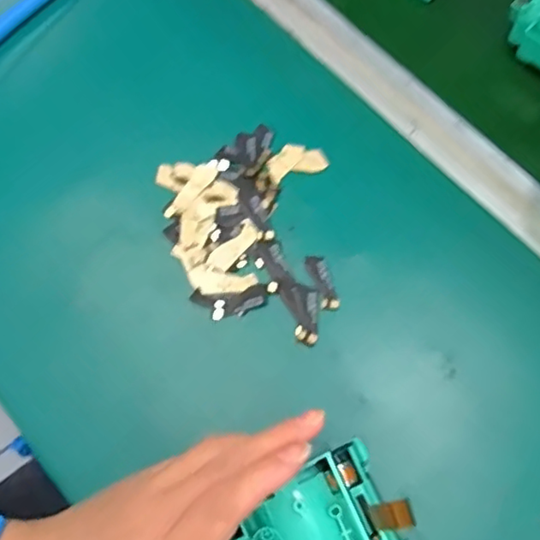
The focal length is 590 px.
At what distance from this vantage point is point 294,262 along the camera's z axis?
14.51 inches

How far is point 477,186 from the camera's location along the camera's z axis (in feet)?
1.260

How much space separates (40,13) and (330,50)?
21.9 cm

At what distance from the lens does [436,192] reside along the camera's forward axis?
0.393 m

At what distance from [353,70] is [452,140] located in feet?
0.275

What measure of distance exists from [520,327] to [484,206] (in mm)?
81

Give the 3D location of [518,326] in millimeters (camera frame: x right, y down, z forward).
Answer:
(154, 35, 363)

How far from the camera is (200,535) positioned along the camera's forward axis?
0.862 ft

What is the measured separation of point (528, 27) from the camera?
0.380 meters

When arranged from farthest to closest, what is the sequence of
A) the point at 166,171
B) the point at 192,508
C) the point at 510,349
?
the point at 166,171
the point at 510,349
the point at 192,508

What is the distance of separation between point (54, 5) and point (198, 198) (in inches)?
8.01

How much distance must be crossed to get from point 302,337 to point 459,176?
15.1 cm

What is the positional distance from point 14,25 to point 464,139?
33.6cm

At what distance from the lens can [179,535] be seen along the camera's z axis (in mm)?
265

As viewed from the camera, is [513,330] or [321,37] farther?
[321,37]

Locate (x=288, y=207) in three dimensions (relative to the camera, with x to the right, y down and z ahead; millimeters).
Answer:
(12, -40, 380)

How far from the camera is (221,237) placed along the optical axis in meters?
0.373

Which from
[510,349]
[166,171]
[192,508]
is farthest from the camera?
[166,171]

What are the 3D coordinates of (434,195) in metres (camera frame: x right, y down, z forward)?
(0.110, -0.050, 0.393)

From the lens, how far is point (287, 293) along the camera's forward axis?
363 mm

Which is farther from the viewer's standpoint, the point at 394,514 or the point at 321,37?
the point at 321,37

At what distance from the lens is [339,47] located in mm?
415

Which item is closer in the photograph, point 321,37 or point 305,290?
point 305,290
